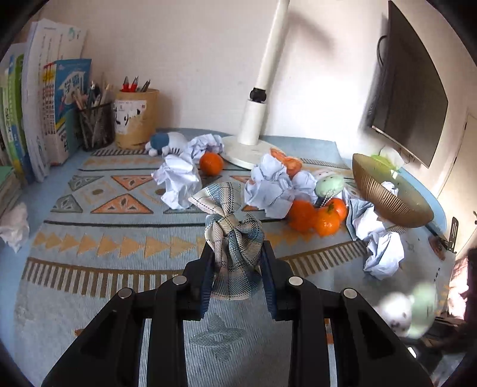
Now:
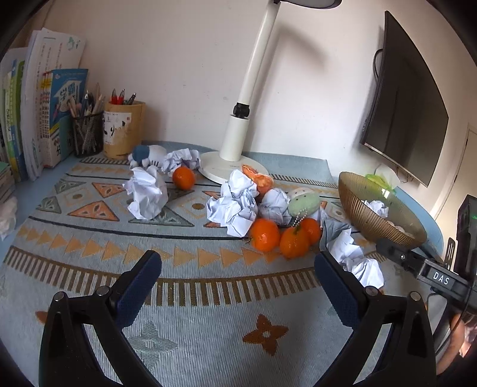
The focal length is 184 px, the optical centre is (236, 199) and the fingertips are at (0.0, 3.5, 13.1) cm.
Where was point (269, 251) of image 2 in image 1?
[306, 230]
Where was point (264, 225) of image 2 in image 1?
[303, 206]
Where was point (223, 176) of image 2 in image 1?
[247, 160]
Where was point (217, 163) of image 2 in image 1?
[238, 148]
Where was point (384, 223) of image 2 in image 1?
[398, 201]
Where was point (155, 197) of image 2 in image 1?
[192, 185]
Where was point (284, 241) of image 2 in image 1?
[319, 220]
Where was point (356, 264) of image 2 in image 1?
[381, 237]
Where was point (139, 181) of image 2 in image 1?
[174, 169]
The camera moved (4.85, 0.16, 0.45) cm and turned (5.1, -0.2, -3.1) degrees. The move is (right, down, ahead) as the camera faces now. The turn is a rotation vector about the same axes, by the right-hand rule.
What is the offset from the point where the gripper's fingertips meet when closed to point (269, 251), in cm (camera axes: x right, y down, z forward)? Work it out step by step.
Match in image 1: (306, 230)
Lens distortion: too large to triangulate
Depth by eye ~ 21.1 cm
Right of the camera ~ 3.9 cm
Down from the camera ~ 6.2 cm
From the fingertips = (right, down, depth) - fingertips = (3.9, 6.2, 21.1) - (0.0, 3.5, 13.1) = (3.9, 2.7, 8.0) cm
Between the fingers? no
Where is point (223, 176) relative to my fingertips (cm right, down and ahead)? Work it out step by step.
Match in image 1: (247, 160)
Lens distortion: small
Corrected for the turn = (247, 160) rotated by (-5.1, 0.2, 3.1) degrees = (249, 177)
Parallax in x = 249 - 223 = 26 px
Pixels from centre = 249 - 236 = 13 px
Depth = (focal length * move right - pixels from centre * move ahead) / parallax = (184 * 4.85 - 13 * 0.45) / 26 = (892.4 - 5.85) / 26 = 886.55 / 26 = 34.1 cm
Right of the camera = (x - centre x) * depth / focal length = (223 - 236) * 34.1 / 184 = -2.4 cm
Down from the camera = (y - centre y) * depth / focal length = (176 - 199) * 34.1 / 184 = -4.3 cm
From the fingertips = (right, down, depth) - fingertips = (-2.4, -4.3, 34.1) - (0.0, 3.5, 13.1) = (-2.4, -7.8, 21.0) cm
Between the fingers? no
